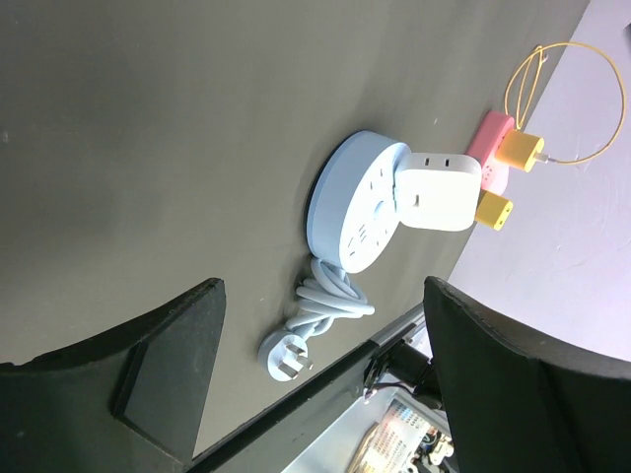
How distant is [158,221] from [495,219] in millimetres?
440

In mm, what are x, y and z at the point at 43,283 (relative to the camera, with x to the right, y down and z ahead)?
(-101, 17, 139)

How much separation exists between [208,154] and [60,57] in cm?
6.7

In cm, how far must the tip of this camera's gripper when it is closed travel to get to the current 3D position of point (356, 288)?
15.5

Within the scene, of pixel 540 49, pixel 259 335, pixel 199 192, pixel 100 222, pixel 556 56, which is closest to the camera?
pixel 100 222

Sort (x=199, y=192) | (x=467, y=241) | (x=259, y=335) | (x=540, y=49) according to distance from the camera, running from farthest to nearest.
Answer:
(x=467, y=241) → (x=540, y=49) → (x=259, y=335) → (x=199, y=192)

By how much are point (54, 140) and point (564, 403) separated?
0.484 ft

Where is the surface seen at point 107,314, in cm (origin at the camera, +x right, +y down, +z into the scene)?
(-9.3, 3.4, 16.8)

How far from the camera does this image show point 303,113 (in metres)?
0.209

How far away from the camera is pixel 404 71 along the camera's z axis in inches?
10.87

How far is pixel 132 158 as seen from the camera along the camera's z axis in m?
0.143

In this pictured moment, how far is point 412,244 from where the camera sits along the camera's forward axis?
508 mm

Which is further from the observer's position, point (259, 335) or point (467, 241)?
point (467, 241)

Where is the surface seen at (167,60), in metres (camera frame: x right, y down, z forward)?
(-0.055, -0.063, 0.136)

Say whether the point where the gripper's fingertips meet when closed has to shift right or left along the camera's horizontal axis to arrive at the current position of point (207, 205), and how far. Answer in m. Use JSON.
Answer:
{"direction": "left", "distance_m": 0.055}

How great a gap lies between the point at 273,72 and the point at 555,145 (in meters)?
0.807

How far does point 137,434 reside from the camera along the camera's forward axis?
8.1 centimetres

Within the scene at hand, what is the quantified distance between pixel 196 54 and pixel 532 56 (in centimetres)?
57.4

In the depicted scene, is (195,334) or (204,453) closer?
(195,334)

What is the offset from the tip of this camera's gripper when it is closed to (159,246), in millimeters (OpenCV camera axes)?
(-74, -15, 24)

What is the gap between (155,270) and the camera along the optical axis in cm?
17.7

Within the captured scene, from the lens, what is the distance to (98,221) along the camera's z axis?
144 mm

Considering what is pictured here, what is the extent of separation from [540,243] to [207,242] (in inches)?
32.43

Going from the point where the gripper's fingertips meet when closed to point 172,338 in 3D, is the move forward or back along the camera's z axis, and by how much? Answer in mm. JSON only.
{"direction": "back", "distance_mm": 51}

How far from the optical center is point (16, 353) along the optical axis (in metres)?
0.142

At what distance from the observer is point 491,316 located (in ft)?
0.331

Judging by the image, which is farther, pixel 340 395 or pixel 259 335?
pixel 340 395
